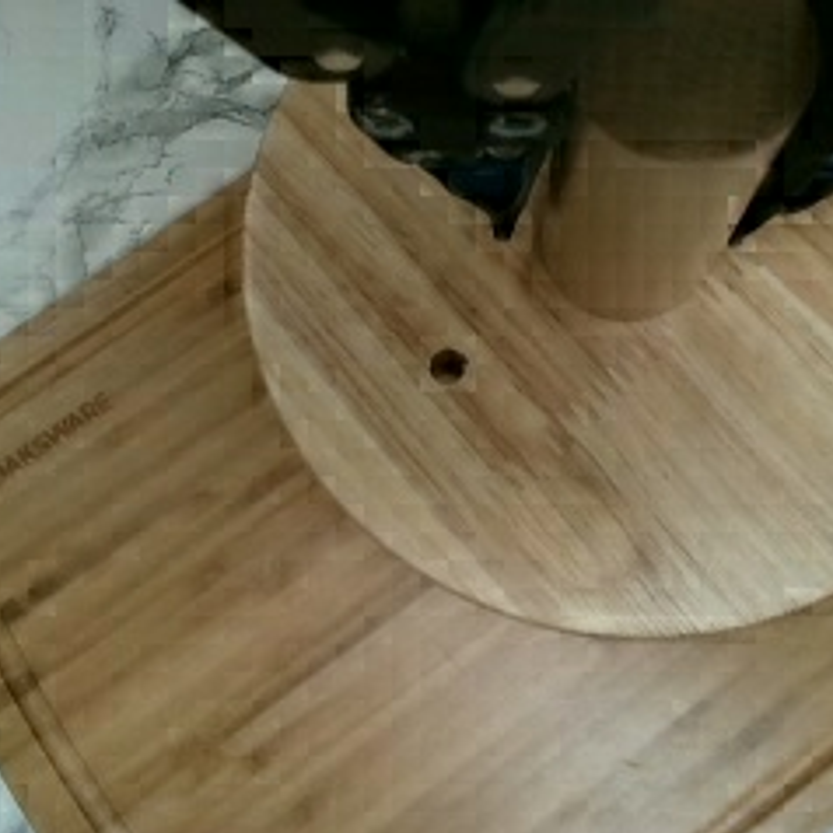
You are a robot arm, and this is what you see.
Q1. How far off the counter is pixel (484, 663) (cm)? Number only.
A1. 2.1

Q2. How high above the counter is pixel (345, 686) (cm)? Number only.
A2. 2.2

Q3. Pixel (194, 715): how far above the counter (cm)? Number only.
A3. 2.0

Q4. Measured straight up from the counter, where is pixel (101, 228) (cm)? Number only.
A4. 0.0

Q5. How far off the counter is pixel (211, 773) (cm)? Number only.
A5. 2.0

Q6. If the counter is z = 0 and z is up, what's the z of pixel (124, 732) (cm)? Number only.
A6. 2.0

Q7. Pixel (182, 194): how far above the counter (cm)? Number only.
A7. 0.0

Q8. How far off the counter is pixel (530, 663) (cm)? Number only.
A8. 2.0

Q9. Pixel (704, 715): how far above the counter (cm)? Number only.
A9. 1.8

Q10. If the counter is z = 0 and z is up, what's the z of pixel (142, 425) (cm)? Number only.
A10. 2.0

